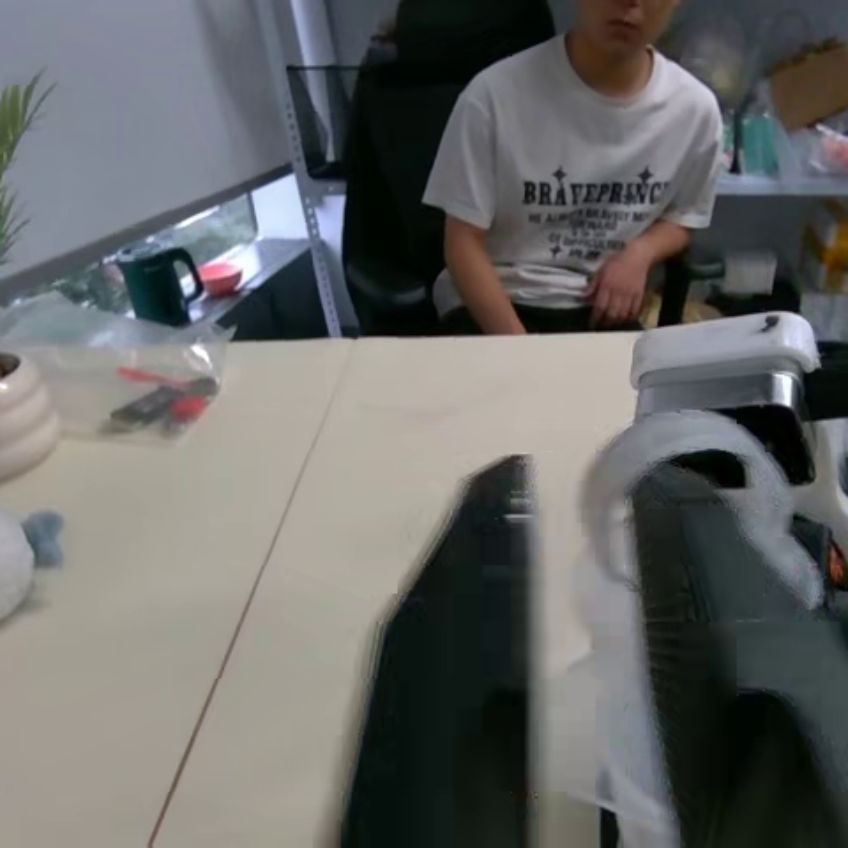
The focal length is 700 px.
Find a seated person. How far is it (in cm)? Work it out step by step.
Pixel: (587, 170)
Endpoints: (433, 167), (719, 167)
Size in pixels = 719 - 433 = 286 px
Physical size ≈ 49.9 cm
Distance from the camera = focal length · physical size / size in pixels = 700 · 49.9 / 286 = 122.1 cm
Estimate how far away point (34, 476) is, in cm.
52.7
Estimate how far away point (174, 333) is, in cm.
66.0
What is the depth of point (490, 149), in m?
1.121
